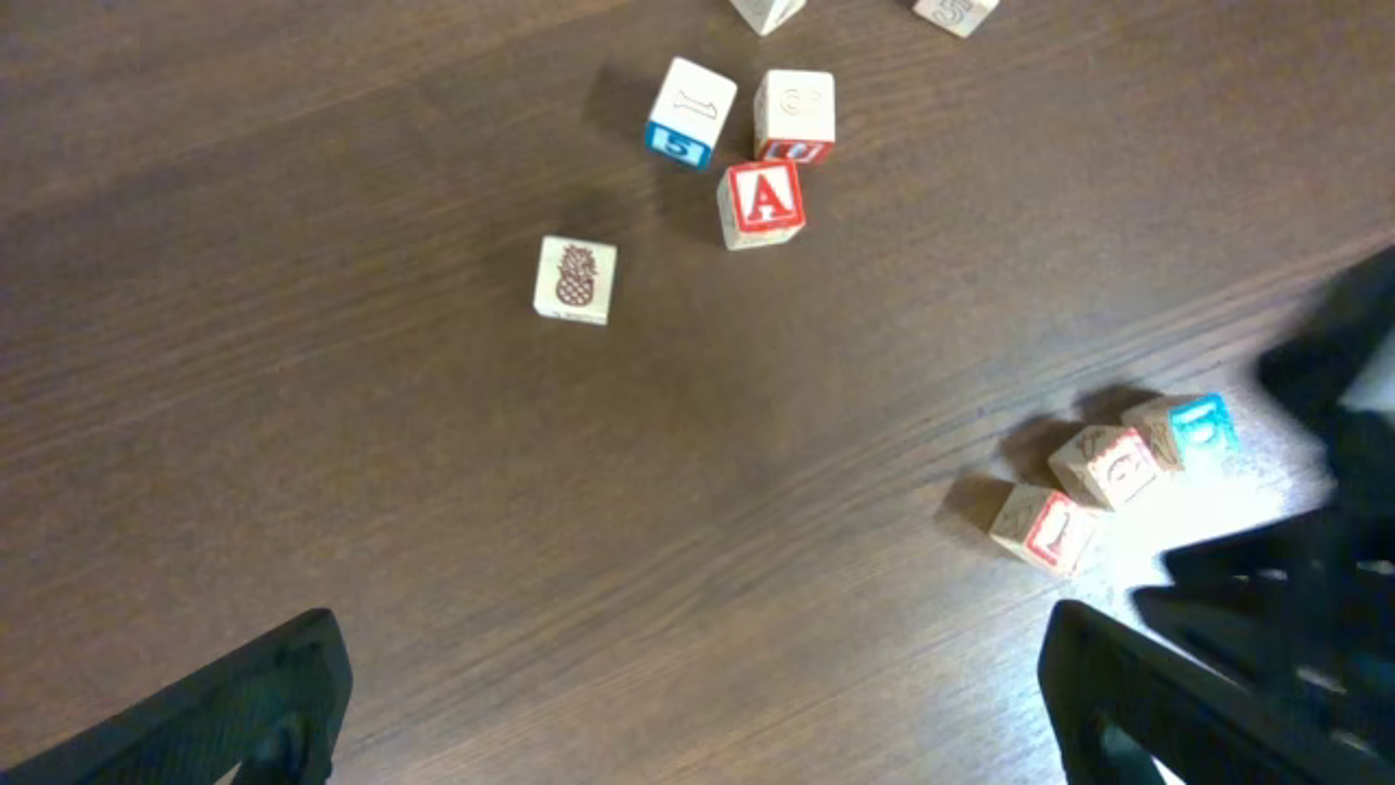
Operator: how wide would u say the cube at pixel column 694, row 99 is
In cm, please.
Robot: Maybe 3.0 cm.
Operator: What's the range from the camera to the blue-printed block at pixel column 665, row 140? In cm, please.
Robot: I'd estimate 31.2 cm.
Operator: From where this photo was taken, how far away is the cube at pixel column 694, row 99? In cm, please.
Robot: I'd say 30.0 cm.
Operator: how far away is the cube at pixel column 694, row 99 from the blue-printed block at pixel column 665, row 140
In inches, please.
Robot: My estimate is 0.9 in.
